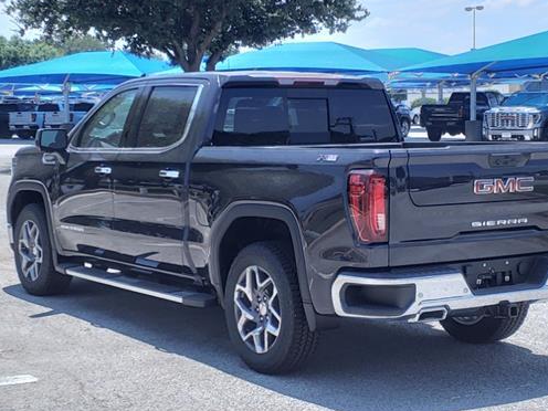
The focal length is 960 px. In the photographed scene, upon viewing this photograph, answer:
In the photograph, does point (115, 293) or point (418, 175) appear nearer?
point (418, 175)

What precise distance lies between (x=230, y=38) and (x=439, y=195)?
2244 centimetres

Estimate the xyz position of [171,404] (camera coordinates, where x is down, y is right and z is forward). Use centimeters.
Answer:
(117, -60, 563)

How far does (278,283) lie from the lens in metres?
5.96

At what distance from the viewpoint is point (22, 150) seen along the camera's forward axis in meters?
9.03

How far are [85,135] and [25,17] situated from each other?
18.8 metres

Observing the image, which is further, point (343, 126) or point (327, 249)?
point (343, 126)

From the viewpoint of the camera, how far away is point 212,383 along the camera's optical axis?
605cm

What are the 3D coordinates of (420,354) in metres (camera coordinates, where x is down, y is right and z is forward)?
(1.05, 1.03, 6.73)

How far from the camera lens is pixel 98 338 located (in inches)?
289

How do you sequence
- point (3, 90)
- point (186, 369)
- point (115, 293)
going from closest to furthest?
point (186, 369), point (115, 293), point (3, 90)

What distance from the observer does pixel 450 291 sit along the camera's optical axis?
5.49 metres

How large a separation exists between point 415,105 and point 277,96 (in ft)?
226

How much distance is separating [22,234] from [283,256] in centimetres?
392

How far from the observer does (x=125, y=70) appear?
3916 centimetres

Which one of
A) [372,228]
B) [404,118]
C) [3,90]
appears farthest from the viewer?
[3,90]

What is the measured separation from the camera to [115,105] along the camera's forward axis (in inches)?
314

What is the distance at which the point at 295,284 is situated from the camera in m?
5.93

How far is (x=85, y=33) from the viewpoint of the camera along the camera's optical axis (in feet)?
86.4

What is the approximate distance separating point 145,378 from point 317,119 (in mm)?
2416

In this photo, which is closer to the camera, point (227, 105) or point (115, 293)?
point (227, 105)

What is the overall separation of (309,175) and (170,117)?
6.36 ft

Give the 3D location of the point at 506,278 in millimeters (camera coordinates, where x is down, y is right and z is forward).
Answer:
(455, 1441, 5895)
